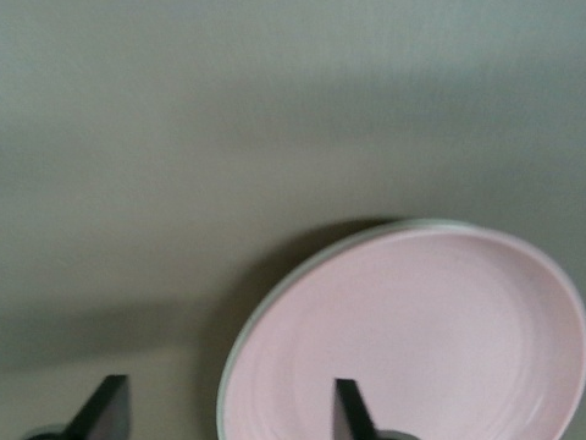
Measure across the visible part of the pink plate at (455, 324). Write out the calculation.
Actual span ≈ 19.3 cm
Opposite edges: (218, 404), (585, 318)
Span in the image = √((585 - 218)² + (404 - 318)²) = 377 px
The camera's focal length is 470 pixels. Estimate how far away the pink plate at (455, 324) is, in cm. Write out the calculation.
Distance = focal length · actual span / span in the image = 470 · 19.3 / 377 = 24.1 cm
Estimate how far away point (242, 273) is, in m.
0.235
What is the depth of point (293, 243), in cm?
23.5
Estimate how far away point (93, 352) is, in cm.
23.5
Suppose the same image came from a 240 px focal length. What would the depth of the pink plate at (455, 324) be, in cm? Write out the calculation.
Distance = focal length · actual span / span in the image = 240 · 19.3 / 377 = 12.3 cm
